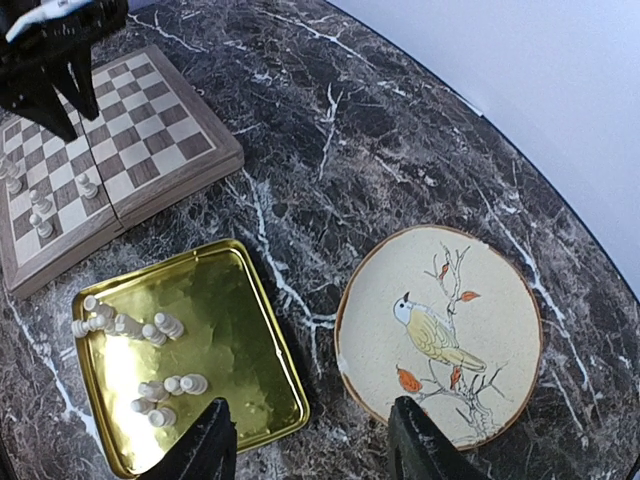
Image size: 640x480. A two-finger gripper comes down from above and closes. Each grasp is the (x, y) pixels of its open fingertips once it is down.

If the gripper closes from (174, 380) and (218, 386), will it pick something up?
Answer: Yes

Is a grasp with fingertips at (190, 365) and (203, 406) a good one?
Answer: Yes

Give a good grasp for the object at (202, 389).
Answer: [[176, 382], [215, 383]]

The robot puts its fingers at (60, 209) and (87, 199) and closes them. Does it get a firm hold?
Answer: No

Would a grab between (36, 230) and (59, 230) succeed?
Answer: Yes

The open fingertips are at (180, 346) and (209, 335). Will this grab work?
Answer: No

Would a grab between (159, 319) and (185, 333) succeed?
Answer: No

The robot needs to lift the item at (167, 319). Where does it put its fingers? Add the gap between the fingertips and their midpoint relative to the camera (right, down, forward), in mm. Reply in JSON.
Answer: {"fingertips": [[157, 331], [186, 321]], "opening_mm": 27, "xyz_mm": [-114, 71, 261]}

